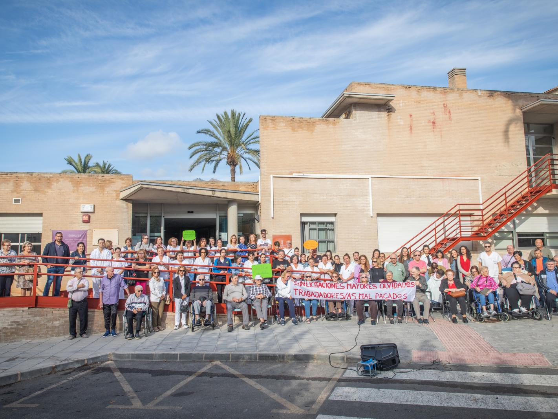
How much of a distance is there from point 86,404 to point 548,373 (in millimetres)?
7277

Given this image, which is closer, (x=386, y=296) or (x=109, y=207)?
(x=386, y=296)

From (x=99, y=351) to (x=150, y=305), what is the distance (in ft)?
6.67

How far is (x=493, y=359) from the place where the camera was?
25.7 feet

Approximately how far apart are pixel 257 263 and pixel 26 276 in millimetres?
6173

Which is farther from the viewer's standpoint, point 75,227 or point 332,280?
point 75,227

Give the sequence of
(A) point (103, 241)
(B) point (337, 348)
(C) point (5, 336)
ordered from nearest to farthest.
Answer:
(B) point (337, 348) < (C) point (5, 336) < (A) point (103, 241)

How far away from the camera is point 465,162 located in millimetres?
19130

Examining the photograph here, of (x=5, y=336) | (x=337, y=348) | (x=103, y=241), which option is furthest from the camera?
(x=103, y=241)

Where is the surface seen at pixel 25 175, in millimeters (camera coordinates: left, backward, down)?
(10127, -17247, -1358)

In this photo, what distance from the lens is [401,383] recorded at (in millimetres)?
6675

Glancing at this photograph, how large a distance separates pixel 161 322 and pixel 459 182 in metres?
14.0

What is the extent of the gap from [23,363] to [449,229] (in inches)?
618

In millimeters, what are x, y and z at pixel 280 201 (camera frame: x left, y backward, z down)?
(-51, -17313, -341)

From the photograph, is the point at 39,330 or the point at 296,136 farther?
the point at 296,136

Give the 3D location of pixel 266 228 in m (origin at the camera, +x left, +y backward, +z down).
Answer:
(0.51, -17.13, 0.76)

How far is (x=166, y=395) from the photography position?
255 inches

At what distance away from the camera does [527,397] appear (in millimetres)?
5857

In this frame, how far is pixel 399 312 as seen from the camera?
1146 cm

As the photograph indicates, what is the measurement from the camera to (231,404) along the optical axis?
5.96 meters

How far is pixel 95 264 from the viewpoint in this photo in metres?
13.3

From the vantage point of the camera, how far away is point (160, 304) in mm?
11388

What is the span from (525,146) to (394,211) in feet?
26.2
